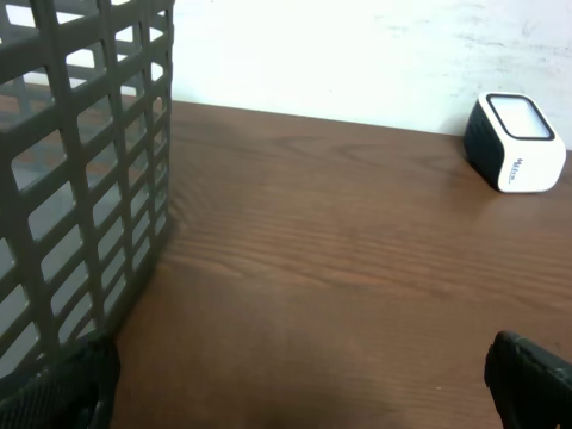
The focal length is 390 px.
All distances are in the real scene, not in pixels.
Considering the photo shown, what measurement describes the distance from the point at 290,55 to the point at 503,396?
526 mm

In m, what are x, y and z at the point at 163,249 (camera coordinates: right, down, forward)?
(-0.105, 0.030, 0.336)

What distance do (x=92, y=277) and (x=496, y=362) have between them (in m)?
0.185

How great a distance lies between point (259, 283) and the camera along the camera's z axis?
1.038 feet

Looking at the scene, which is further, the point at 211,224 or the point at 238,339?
the point at 211,224

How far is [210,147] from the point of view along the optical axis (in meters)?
0.486

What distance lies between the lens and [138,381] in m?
0.244

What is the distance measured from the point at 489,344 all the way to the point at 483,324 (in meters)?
0.019

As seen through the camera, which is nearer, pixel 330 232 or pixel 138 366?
pixel 138 366

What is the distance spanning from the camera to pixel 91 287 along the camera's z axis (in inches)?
7.96

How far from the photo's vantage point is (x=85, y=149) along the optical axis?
0.169m

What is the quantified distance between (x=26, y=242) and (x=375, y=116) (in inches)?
20.36

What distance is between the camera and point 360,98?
1.856ft

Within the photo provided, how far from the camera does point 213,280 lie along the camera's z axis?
1.032 feet

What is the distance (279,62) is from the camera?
54.6cm

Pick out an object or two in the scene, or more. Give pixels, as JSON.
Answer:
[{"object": "basket", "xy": [36, 179]}]

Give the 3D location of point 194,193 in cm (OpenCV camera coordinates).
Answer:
(-9.4, -2.2, 40.5)

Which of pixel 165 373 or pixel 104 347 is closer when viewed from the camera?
pixel 104 347
